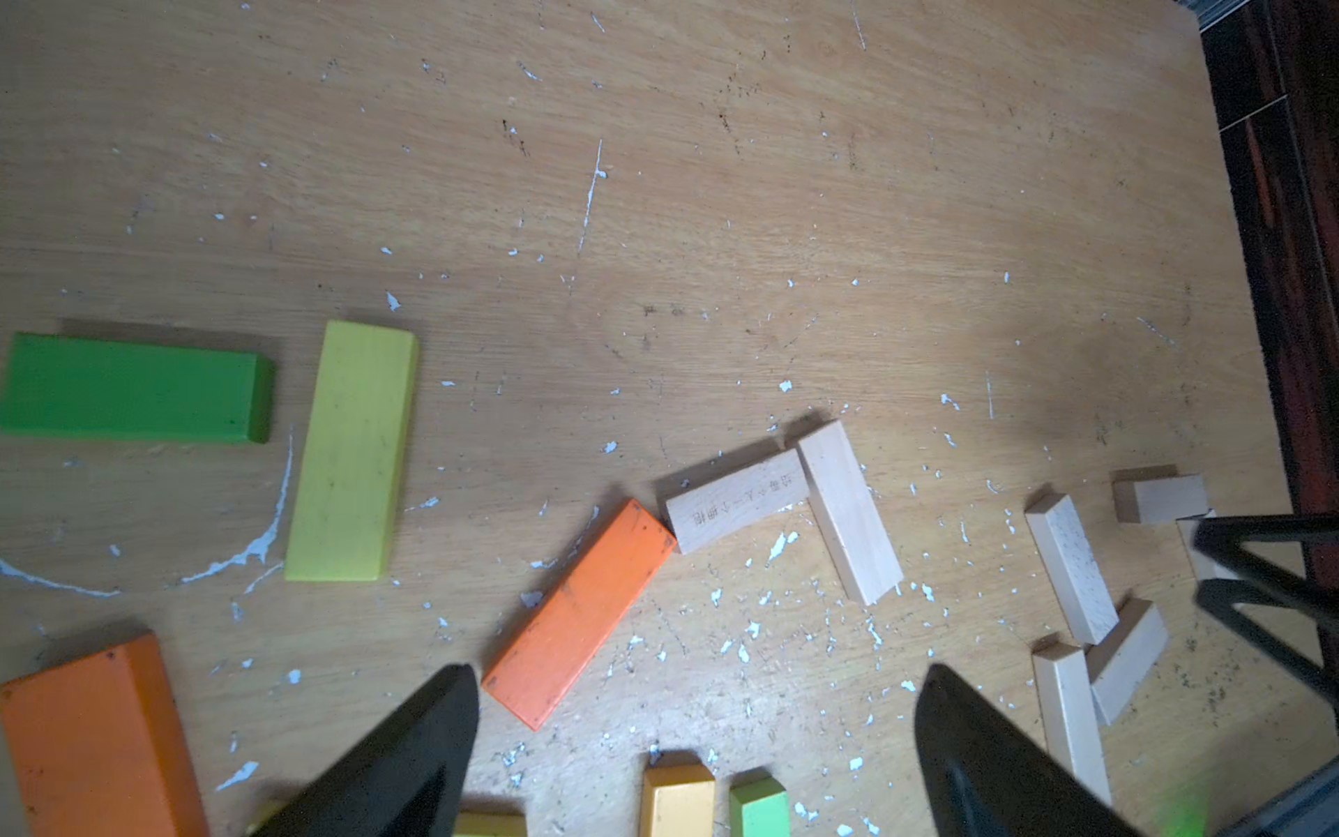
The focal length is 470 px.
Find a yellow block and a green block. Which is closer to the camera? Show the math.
Yellow block: pixel (676, 792), depth ≈ 19.9 cm
Green block: pixel (202, 388), depth ≈ 16.0 cm
Depths: 16.0 < 19.9
Closer to the camera: green block
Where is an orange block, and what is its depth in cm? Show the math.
Pixel: (541, 664)
Edge pixels: (554, 590), (609, 635)
Apparent span = √((609 − 554)² + (635 − 590)²) = 71 px
Actual span ≈ 2.9 cm
Distance = focal length × actual span / apparent span = 470 × 2.9 / 71 = 19.2 cm
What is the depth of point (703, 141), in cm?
26.1
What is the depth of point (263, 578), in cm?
16.9
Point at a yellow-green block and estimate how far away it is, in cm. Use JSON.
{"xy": [346, 503], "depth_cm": 17.1}
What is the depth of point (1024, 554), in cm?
31.3
